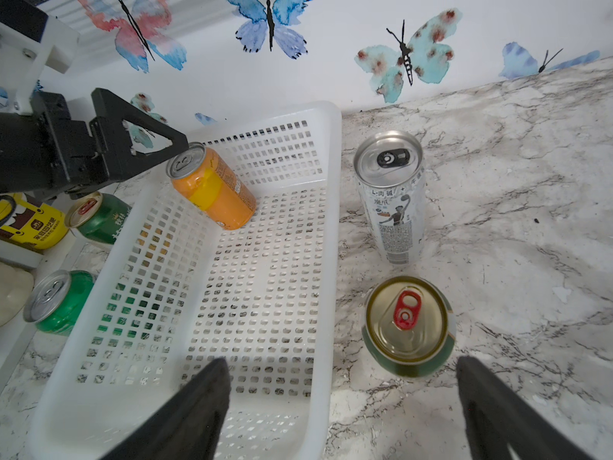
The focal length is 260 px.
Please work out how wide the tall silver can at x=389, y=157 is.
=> 51 millimeters
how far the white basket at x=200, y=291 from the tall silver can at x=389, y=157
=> 306 millimeters
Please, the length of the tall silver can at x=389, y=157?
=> 135 millimeters
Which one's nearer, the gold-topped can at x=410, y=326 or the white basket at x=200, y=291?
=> The gold-topped can
